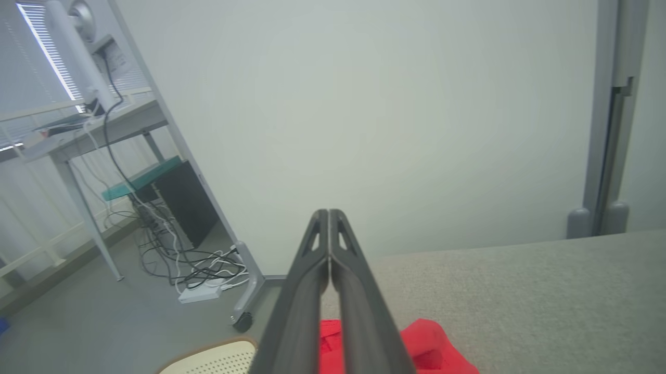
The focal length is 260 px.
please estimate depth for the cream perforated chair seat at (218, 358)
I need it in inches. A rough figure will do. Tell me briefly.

25 in or so.

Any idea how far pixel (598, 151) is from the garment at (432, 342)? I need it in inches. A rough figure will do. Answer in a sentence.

I get 22 in.

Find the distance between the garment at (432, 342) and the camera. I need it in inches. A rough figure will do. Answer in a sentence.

Its depth is about 9 in.

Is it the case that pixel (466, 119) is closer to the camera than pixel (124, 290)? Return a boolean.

true

